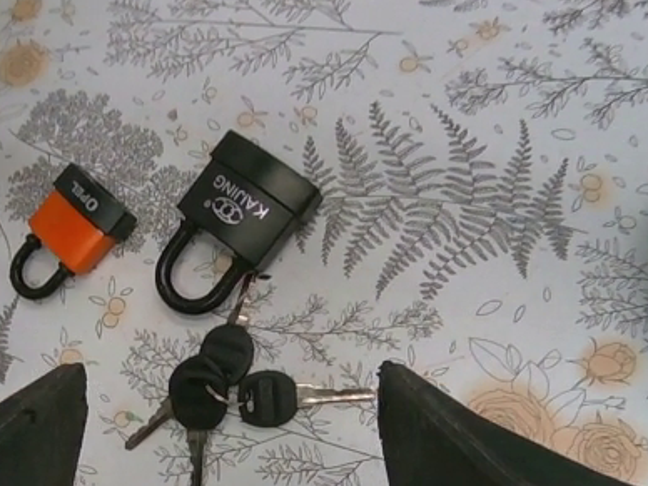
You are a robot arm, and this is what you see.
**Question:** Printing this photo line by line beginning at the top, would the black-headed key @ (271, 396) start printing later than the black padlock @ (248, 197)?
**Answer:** Yes

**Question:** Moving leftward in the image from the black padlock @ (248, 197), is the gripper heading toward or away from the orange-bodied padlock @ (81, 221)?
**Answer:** Toward

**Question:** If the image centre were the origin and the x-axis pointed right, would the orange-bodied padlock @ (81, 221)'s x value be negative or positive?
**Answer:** Negative

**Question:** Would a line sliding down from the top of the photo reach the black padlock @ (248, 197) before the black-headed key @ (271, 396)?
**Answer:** Yes

